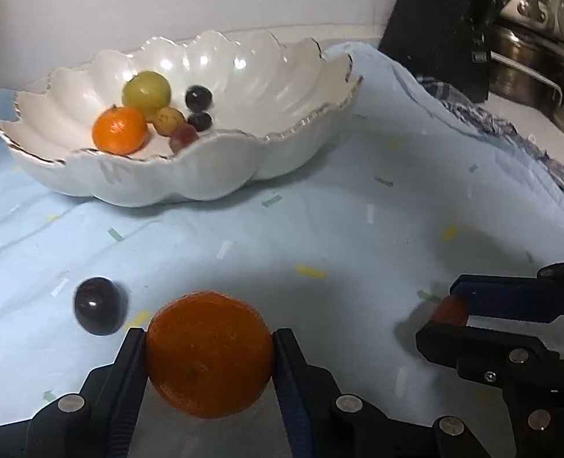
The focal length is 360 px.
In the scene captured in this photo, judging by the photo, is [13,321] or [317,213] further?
[317,213]

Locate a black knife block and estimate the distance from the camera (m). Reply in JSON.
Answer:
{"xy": [444, 22], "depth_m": 0.366}

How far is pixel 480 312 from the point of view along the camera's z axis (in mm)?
142

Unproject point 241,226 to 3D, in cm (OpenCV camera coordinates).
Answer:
(-2.4, -0.2, 21.2)

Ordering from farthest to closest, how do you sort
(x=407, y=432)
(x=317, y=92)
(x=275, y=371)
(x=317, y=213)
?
(x=317, y=92), (x=317, y=213), (x=275, y=371), (x=407, y=432)

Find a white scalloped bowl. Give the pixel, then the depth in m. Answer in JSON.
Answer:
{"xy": [271, 155], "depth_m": 0.189}

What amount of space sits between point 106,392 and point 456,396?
0.480 feet

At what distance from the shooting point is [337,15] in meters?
0.456

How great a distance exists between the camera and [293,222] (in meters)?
0.217

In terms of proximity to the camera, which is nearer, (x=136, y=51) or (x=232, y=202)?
(x=232, y=202)

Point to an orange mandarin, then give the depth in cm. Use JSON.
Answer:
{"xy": [210, 353], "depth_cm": 9.8}

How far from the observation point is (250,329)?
107 mm

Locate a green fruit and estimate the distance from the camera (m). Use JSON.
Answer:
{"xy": [146, 91], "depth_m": 0.281}

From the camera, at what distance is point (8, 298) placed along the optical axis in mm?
156

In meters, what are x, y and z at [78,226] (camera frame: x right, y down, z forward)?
(-0.131, -0.002, 0.203)

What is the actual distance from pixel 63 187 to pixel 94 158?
0.064 meters

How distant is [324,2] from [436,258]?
41.1cm

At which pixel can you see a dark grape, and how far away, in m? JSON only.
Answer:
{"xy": [97, 305], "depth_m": 0.144}

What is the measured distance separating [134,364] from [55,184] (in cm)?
15.3

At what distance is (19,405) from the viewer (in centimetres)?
11.4

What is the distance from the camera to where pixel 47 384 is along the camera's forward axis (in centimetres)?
12.6

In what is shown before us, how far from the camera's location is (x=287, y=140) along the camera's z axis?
18.1 centimetres
